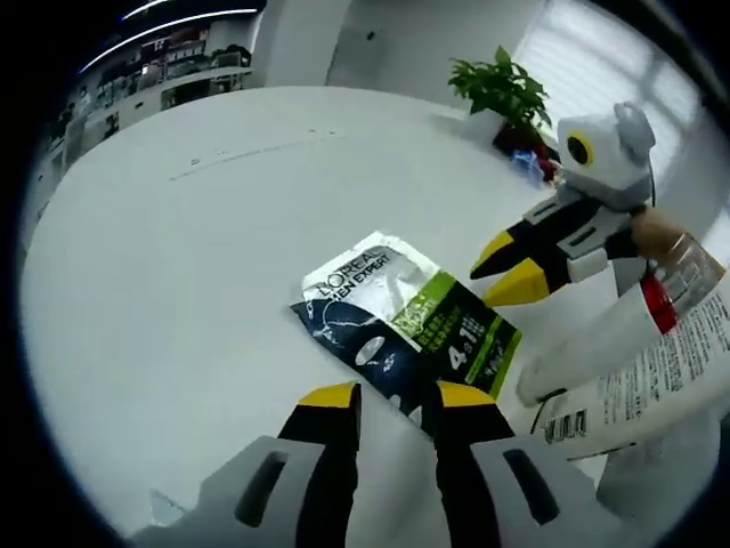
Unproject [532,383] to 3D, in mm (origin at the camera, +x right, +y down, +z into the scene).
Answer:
(105, 75, 143)

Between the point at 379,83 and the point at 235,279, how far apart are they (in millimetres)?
2940

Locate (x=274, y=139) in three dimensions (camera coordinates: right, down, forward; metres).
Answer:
(-0.172, -0.210, 0.287)

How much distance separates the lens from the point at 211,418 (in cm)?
9.0

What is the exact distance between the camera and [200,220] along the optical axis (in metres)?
0.164

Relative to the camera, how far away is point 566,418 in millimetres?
83

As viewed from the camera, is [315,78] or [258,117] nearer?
[258,117]

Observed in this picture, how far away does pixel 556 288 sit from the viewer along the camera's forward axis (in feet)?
0.455

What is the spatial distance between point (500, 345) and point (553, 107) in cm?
224.3

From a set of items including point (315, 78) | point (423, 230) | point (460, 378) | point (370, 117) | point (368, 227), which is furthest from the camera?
point (315, 78)

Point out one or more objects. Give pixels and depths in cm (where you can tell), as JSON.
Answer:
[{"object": "plant", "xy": [503, 86]}, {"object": "big white bottle", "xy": [639, 365]}, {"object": "flat pack", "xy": [404, 325], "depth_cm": 16.2}]

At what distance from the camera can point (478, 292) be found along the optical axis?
208 mm

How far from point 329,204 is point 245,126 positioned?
0.287 meters

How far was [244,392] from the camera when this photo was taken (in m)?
0.107

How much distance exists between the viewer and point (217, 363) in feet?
0.360

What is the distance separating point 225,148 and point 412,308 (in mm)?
331

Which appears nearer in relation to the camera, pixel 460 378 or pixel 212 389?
pixel 212 389

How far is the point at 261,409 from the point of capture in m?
0.105
